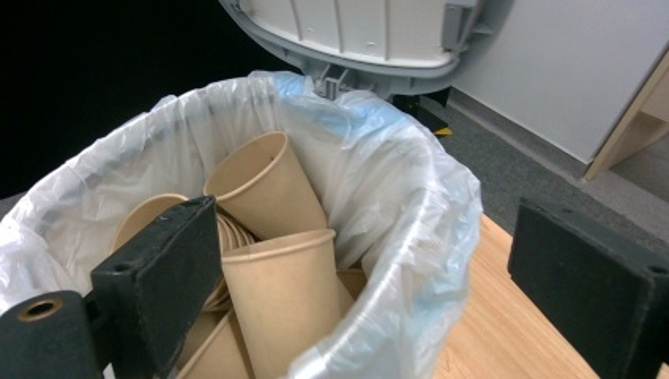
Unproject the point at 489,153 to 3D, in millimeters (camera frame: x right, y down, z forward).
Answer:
(689, -160, 1498)

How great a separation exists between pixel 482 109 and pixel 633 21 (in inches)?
25.44

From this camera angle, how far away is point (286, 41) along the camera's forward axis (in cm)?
23.9

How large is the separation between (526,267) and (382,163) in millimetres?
136

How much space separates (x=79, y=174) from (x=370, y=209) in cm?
17.7

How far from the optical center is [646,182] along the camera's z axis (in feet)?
4.421

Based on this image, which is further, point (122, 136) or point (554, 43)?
point (554, 43)

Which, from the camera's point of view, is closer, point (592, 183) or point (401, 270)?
point (401, 270)

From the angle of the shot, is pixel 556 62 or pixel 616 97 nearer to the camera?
pixel 616 97

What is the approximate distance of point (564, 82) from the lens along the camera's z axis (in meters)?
1.285

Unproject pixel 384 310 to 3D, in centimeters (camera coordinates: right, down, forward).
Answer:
(2.0, 4.6, 13.0)

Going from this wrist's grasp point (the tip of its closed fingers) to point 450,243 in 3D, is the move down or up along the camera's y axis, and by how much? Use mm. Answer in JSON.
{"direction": "down", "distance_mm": 20}

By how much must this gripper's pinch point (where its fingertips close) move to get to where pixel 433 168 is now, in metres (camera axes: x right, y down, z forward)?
(0.044, -0.020, 0.071)

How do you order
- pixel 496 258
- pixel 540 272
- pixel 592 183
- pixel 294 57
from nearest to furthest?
pixel 540 272 → pixel 294 57 → pixel 496 258 → pixel 592 183

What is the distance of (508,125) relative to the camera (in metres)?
1.556

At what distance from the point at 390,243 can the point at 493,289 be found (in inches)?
11.81

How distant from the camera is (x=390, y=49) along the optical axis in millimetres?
204

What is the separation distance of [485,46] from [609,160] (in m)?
1.561

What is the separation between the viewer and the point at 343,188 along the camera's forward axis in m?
0.252

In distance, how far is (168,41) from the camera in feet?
2.912

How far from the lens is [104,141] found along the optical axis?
0.203m

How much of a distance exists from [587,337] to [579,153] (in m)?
1.586

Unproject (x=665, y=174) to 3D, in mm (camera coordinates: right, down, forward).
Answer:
(1343, -64, 1377)

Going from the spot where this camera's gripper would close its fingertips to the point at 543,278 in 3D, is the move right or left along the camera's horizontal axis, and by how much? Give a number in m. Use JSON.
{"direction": "right", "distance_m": 0.042}

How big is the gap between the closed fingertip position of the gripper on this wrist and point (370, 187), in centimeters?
12.3

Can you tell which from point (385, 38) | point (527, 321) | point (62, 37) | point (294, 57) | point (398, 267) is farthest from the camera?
point (62, 37)

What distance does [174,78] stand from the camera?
96.3 centimetres
